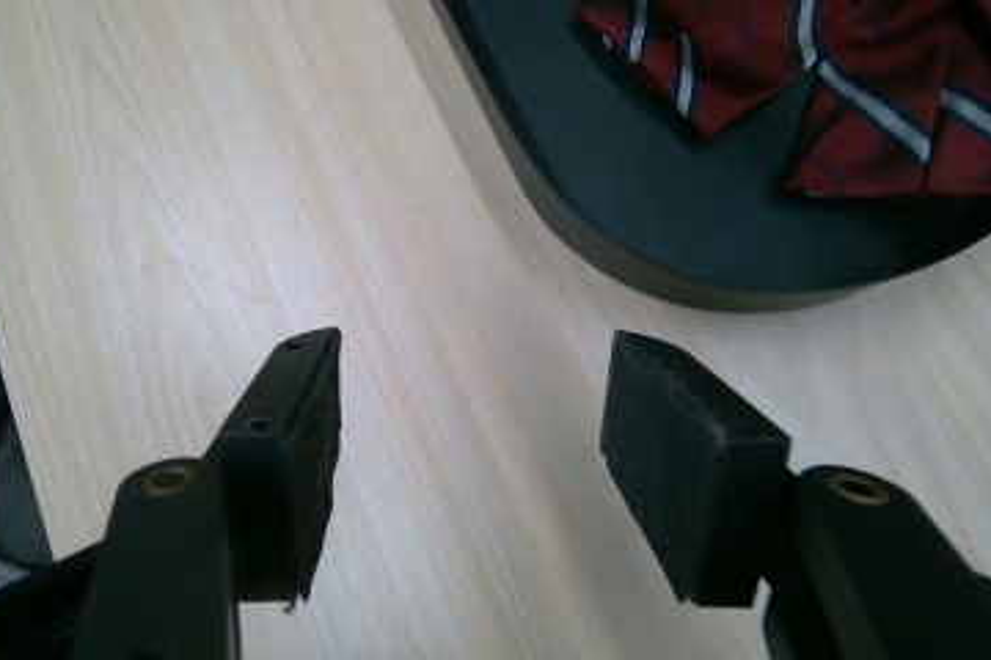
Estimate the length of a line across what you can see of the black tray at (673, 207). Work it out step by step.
Physical size ≈ 13.8 cm
Opposite edges: (483, 106), (944, 254)
Size in pixels = √((944 - 483)² + (254 - 106)²) = 484 px
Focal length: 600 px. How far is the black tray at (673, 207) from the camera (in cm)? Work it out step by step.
Depth = focal length × physical size / size in pixels = 600 × 13.8 / 484 = 17.1 cm
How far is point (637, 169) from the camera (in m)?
0.19
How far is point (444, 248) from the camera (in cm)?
19.8
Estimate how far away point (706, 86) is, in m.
0.18
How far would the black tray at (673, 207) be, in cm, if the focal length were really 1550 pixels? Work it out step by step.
Depth = focal length × physical size / size in pixels = 1550 × 13.8 / 484 = 44.2 cm
